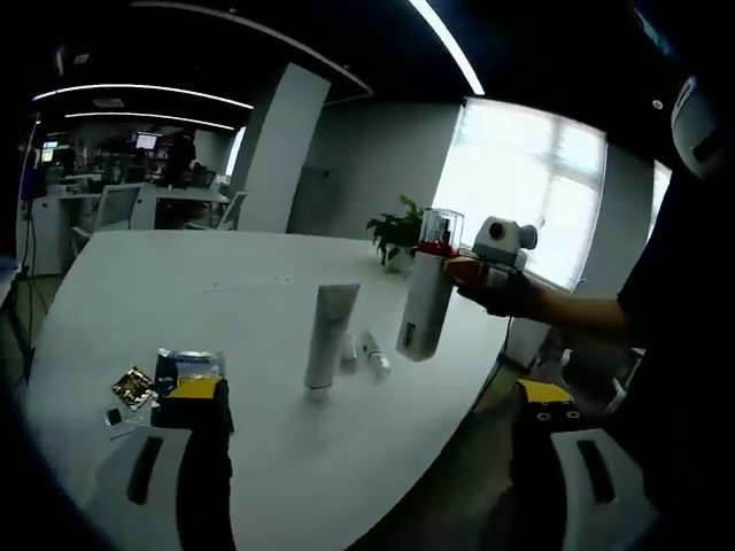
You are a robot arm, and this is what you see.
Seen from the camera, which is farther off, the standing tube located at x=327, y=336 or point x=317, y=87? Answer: point x=317, y=87
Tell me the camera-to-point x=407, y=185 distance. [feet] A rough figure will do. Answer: 9 ft
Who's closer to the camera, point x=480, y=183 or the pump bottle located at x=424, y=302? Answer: the pump bottle located at x=424, y=302
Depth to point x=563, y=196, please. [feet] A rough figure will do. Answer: 6 ft
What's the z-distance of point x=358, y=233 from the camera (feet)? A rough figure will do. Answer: 11 ft
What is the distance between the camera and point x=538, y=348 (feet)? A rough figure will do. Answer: 6 ft
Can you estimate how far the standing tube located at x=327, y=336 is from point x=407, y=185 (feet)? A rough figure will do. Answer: 9 ft
